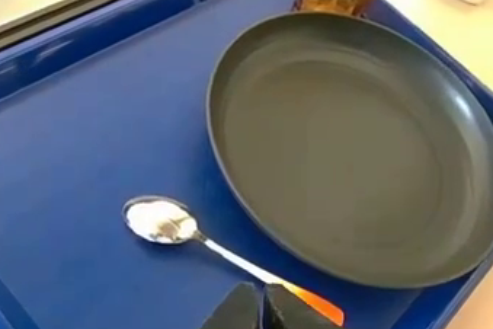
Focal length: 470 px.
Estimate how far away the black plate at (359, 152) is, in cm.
35.3
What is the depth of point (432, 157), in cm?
38.9
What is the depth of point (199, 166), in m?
0.362
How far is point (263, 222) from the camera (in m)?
0.309
